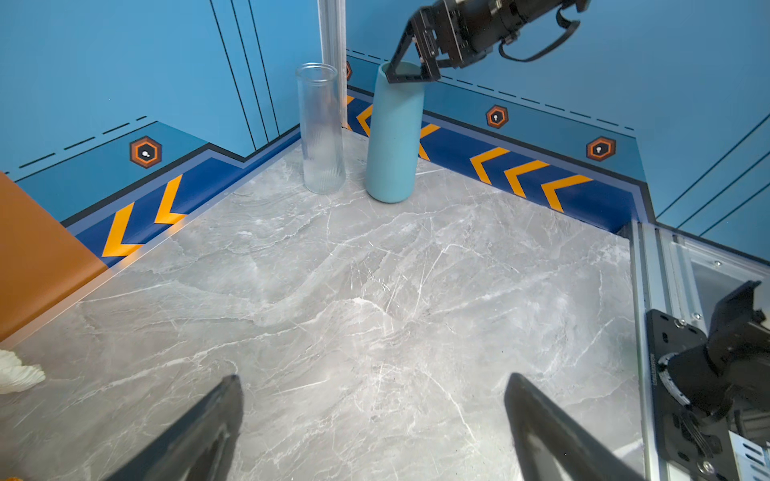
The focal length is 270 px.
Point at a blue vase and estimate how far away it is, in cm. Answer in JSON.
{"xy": [399, 99], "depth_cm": 39.5}
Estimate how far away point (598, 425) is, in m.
0.32
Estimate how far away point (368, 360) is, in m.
0.35
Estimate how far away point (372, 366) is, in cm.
34.6
